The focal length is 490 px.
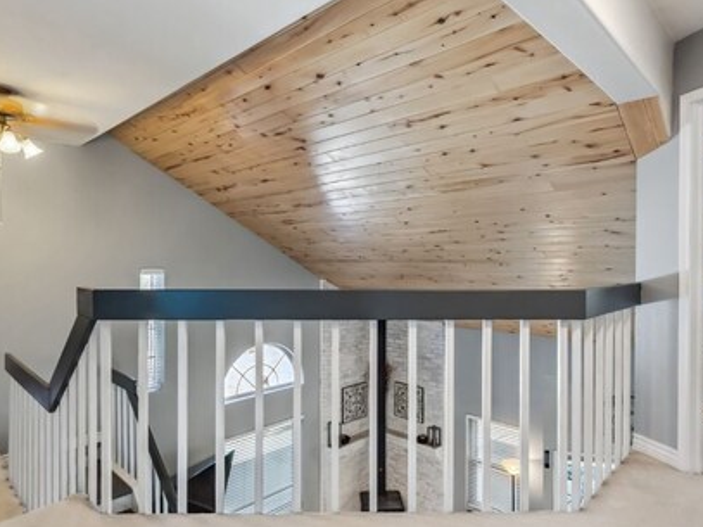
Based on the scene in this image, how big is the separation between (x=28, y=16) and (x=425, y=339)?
5.53 meters

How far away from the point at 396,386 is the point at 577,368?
543 cm

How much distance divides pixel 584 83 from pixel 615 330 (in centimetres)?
126

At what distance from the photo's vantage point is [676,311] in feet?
8.17

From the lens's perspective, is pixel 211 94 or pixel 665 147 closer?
pixel 665 147

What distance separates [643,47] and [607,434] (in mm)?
1755

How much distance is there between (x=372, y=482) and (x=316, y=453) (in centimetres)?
517

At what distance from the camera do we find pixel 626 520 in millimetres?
1913

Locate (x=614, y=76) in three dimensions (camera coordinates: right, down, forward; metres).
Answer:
(1.13, -0.79, 2.11)

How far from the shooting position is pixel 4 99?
10.3 feet

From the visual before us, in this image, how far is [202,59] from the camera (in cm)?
268

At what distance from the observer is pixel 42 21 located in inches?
88.8

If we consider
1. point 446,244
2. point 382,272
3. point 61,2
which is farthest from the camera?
point 382,272

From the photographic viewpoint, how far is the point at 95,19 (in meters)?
2.26

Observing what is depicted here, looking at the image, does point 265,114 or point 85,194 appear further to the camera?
point 85,194

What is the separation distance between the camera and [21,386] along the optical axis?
9.75ft

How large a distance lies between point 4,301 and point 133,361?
129cm

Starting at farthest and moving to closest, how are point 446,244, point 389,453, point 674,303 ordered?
point 389,453
point 446,244
point 674,303

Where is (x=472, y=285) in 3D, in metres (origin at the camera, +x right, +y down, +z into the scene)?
(1.27, 0.25, 5.08)

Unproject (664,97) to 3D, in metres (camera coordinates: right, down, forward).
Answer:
(1.54, -0.81, 2.42)

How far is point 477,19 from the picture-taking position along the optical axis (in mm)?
2295

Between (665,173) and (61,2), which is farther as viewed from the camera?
(665,173)

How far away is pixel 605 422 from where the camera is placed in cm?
232
